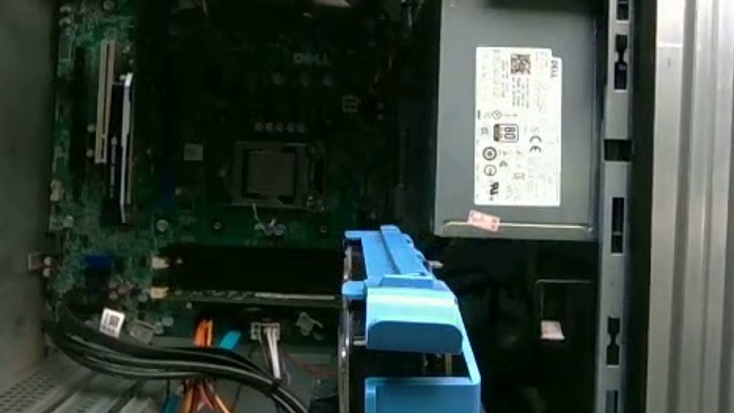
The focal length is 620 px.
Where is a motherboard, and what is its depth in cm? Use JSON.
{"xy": [227, 120], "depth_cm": 43.8}
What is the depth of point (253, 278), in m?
0.428
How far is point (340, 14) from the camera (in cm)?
43.4
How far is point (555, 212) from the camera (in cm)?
30.4
